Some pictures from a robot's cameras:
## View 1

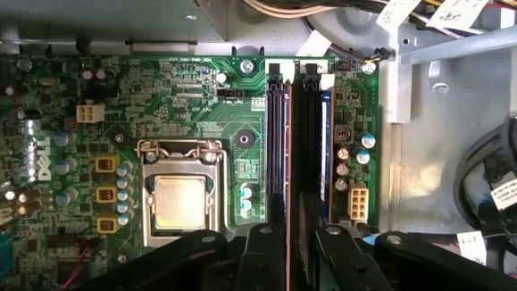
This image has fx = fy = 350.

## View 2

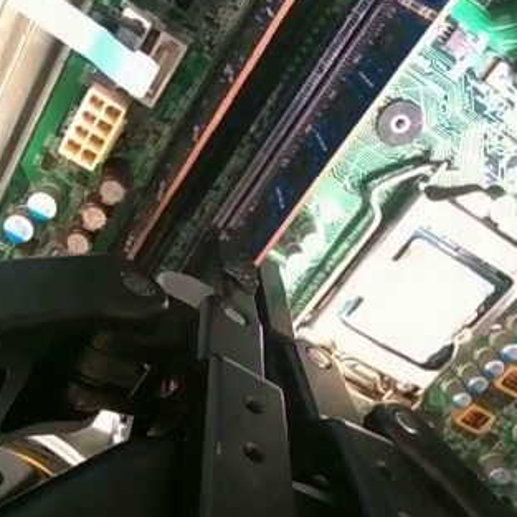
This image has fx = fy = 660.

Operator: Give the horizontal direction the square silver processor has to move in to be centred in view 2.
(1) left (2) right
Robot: 1
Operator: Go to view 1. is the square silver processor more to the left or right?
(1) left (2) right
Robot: 1
